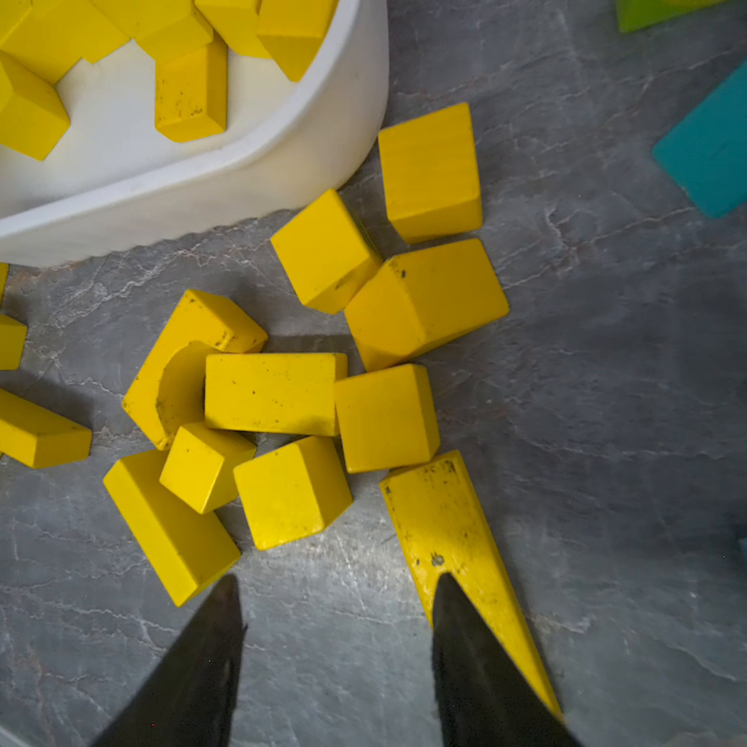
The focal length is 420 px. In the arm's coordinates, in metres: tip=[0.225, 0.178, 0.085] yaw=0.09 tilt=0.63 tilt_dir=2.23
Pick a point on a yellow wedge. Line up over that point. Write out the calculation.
Yellow wedge: at (444, 518)
Where the gripper would land: (394, 524)
Error right in the picture ≈ 0.017 m
Error up in the picture ≈ 0.004 m
Picture right, in the arm's axes = (cos(yaw), sin(yaw)) = (cos(0.09), sin(0.09)) = (0.996, 0.090)
Picture up, in the arm's axes = (-sin(yaw), cos(yaw)) = (-0.090, 0.996)
Move = error right × picture right + error up × picture up = 0.017 × (0.996, 0.090) + 0.004 × (-0.090, 0.996) = (0.017, 0.006) m
Target = tip + move = (0.225, 0.178) + (0.017, 0.006) = (0.242, 0.184) m
Distance to move = √(0.017² + 0.006²) = 0.018 m
Already lined up (within 0.02 m)? 0.018 < 0.02, so yes
